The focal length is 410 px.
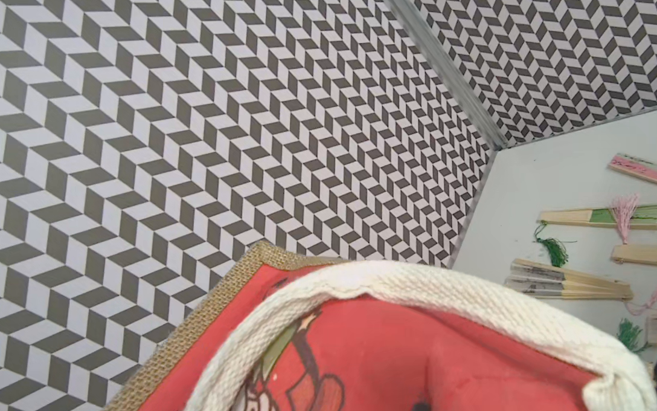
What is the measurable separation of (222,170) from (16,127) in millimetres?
206

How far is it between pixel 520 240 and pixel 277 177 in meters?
0.426

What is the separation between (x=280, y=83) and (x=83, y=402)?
440 mm

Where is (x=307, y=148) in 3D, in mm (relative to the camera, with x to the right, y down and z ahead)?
(-24, -85, 670)

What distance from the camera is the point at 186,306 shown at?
0.564 meters

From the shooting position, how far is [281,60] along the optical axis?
0.652 m

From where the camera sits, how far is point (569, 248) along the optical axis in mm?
579

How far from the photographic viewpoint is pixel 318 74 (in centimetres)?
68.4

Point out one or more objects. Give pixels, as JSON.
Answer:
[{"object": "cream handle", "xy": [432, 295]}]

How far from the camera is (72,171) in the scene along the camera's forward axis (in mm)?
518

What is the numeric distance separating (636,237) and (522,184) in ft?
0.886

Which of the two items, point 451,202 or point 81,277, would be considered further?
point 451,202

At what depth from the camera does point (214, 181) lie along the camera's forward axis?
59.6 centimetres

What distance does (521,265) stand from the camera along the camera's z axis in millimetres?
630

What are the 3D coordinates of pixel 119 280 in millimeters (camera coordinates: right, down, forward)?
(-230, 80, 534)

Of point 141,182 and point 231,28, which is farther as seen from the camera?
point 231,28

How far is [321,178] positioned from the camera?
681 millimetres
